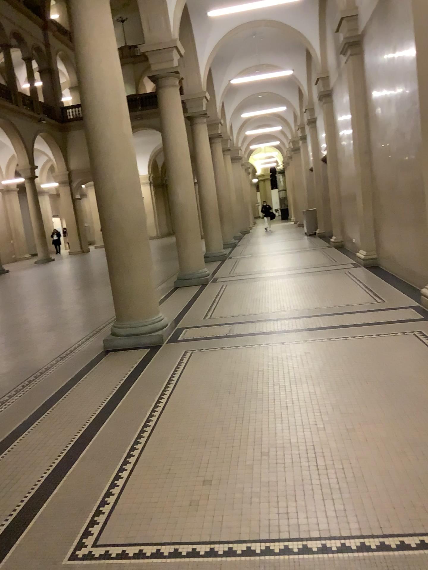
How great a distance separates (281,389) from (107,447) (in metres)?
1.38

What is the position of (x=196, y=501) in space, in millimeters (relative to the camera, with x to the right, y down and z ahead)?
(-85, 1119, 2387)

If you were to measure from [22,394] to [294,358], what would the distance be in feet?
8.15

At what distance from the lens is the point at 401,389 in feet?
11.2

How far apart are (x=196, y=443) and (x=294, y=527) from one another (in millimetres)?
1000

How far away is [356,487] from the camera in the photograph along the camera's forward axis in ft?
7.69

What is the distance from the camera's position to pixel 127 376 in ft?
14.4

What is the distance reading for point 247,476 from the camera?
2.56 m

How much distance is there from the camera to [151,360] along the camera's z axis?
15.6ft

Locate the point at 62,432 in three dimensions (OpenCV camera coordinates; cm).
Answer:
(-108, 110, 339)

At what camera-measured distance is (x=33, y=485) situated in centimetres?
272

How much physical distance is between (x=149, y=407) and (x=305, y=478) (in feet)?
4.94

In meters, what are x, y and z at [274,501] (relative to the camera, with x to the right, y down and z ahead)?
(0.30, 1.09, 2.32)

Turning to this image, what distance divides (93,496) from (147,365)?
83.0 inches

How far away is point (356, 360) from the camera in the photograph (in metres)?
4.10

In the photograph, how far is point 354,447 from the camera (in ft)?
8.89

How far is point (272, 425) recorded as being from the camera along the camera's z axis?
3.12 metres
